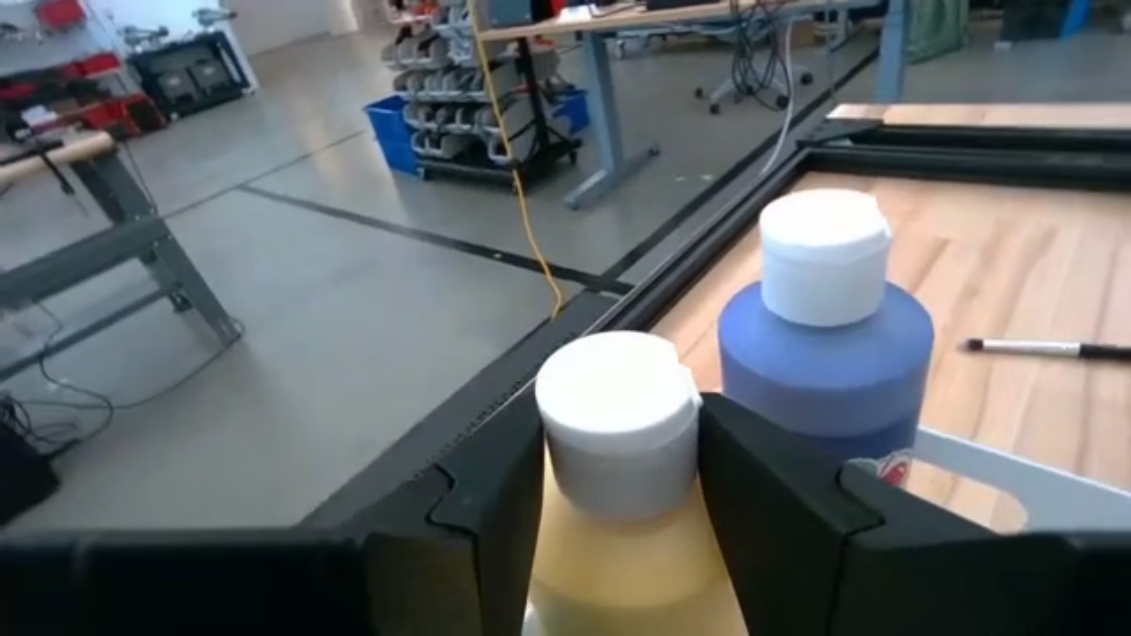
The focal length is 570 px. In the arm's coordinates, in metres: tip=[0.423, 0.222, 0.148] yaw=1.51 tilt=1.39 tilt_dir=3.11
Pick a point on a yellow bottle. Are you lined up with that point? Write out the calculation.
Yellow bottle: at (630, 580)
Going straight down, the gripper lands at: (623, 422)
Gap right in the image ≈ -0.003 m
Gap up in the image ≈ -0.024 m
Image right, in the arm's axes = (cos(yaw), sin(yaw)) = (cos(1.51), sin(1.51)) = (0.061, 0.998)
Image up, in the arm's axes = (-sin(yaw), cos(yaw)) = (-0.998, 0.061)
Move = gap right · image right + gap up · image up = -0.003 · (0.061, 0.998) + (-0.024) · (-0.998, 0.061) = (0.024, -0.004) m
New position = tip + move = (0.423, 0.222) + (0.024, -0.004) = (0.447, 0.218) m
Distance to move = √(0.024² + (-0.004)²) = 0.024 m
Lined up (within 0.02 m)? 0.024 ≥ 0.02, so no
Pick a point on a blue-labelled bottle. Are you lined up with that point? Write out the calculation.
Blue-labelled bottle: at (826, 333)
Going straight down, the gripper lands at: (623, 422)
Gap right in the image ≈ 0.048 m
Gap up in the image ≈ 0.024 m
Image right, in the arm's axes = (cos(yaw), sin(yaw)) = (cos(1.51), sin(1.51)) = (0.061, 0.998)
Image up, in the arm's axes = (-sin(yaw), cos(yaw)) = (-0.998, 0.061)
Move = gap right · image right + gap up · image up = 0.048 · (0.061, 0.998) + 0.024 · (-0.998, 0.061) = (-0.021, 0.049) m
New position = tip + move = (0.423, 0.222) + (-0.021, 0.049) = (0.402, 0.271) m
Distance to move = √((-0.021)² + 0.049²) = 0.053 m
Lined up (within 0.02 m)? 0.053 ≥ 0.02, so no
